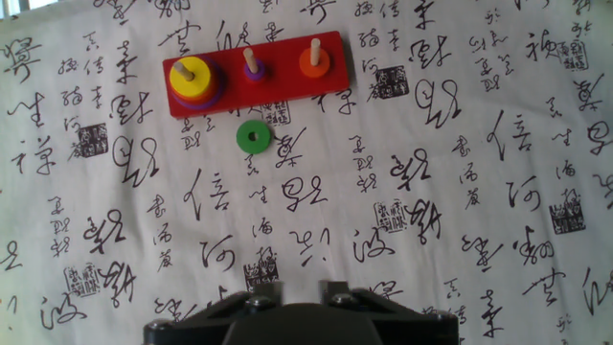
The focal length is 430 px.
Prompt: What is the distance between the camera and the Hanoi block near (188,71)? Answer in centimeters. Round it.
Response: 39 centimeters.

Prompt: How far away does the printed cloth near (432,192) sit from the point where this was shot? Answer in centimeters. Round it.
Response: 43 centimeters.

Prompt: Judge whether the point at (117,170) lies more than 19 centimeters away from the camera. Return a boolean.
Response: True

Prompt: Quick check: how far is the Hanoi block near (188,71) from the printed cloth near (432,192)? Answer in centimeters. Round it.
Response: 26 centimeters.

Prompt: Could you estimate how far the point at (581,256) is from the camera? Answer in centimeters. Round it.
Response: 42 centimeters.

